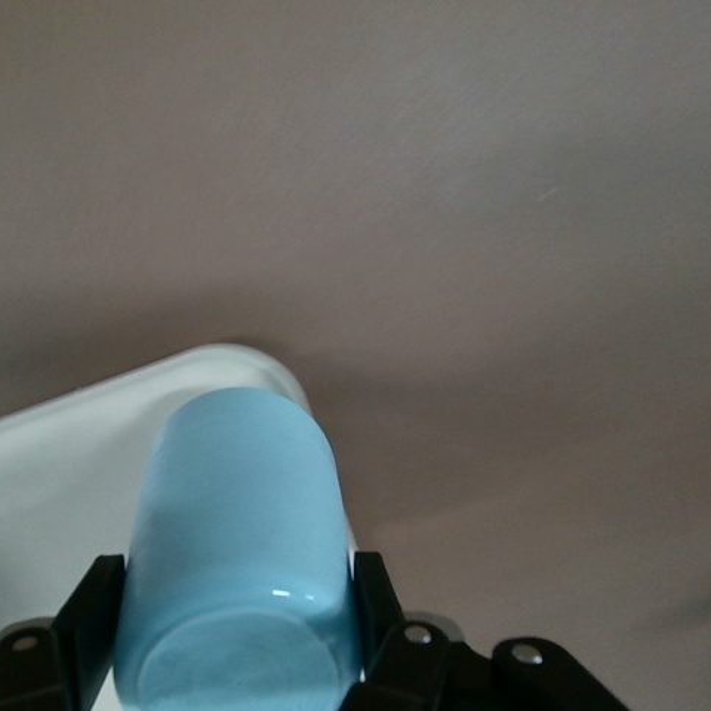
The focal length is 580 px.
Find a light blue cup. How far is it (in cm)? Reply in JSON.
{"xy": [236, 621], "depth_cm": 11.9}
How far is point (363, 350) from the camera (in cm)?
23.2
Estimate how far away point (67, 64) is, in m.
0.20
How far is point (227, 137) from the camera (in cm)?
21.0
